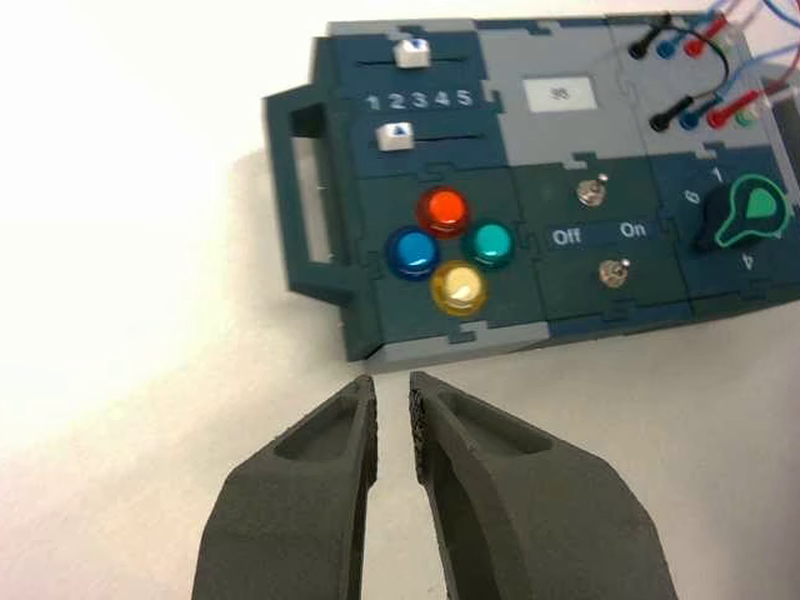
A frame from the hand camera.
The image puts the green button located at column 490, row 244 at a depth of 31.5 centimetres.
The estimated width of the green button located at column 490, row 244 is 2.4 centimetres.
